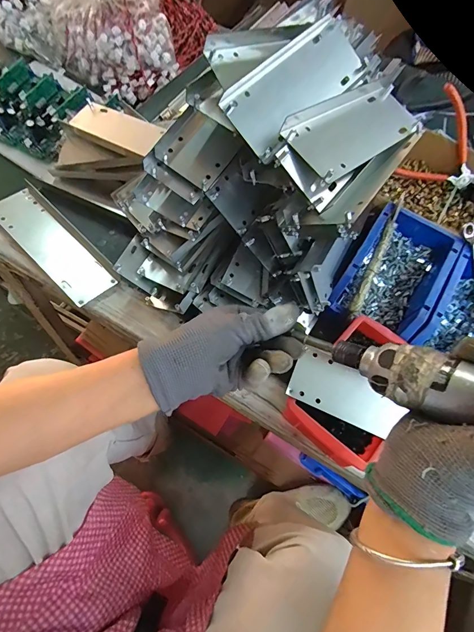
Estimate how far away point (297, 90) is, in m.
0.316
